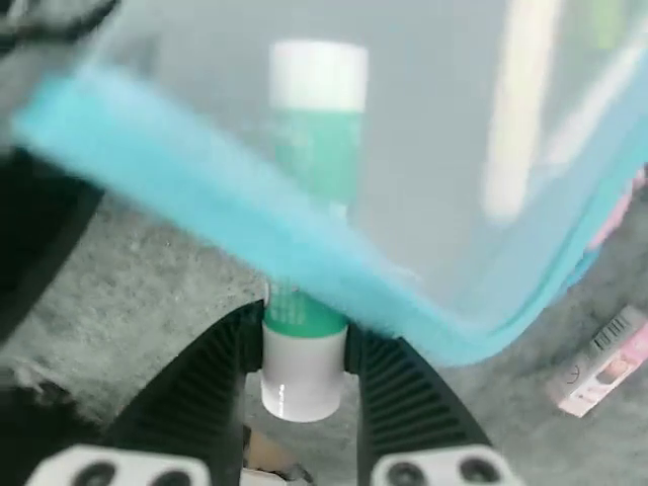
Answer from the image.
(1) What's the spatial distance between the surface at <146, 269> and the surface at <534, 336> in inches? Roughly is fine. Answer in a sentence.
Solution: Taking depth into account, the surface at <146, 269> and the surface at <534, 336> are 8 inches apart.
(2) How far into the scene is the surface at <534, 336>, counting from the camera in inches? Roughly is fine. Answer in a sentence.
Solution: Looking through the camera, the surface at <534, 336> is about 9 inches away.
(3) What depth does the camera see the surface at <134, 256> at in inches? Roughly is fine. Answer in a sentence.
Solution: From where the picture was taken, the surface at <134, 256> is about 8 inches away.
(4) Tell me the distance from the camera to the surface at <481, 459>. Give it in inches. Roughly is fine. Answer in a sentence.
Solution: Seen from the camera, the surface at <481, 459> lies at a depth of 3 inches.
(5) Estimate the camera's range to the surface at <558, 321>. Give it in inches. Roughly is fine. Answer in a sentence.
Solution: The surface at <558, 321> sits 9 inches from the camera.
